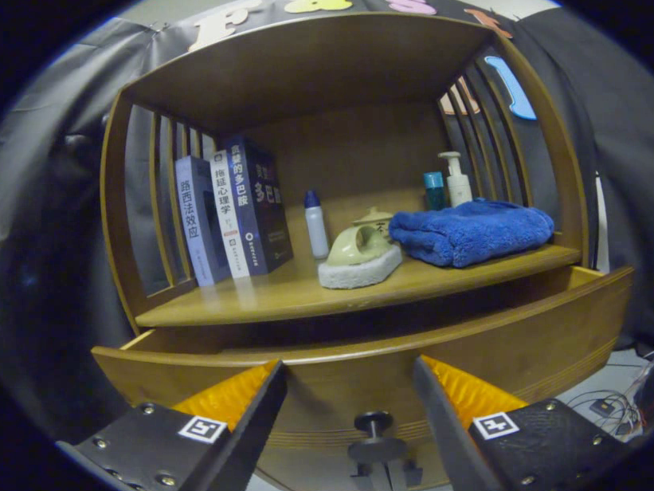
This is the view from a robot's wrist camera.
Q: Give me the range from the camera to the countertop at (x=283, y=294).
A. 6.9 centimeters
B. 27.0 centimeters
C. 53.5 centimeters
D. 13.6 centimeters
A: B
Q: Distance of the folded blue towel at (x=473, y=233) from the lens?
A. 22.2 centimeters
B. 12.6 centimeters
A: A
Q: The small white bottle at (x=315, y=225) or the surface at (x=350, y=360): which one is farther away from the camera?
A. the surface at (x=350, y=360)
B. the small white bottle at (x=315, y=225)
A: B
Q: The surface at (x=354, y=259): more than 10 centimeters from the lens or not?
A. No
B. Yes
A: B
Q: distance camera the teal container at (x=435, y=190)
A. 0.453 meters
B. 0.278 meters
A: A
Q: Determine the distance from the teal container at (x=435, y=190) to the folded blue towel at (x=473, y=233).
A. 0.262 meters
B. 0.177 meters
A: A
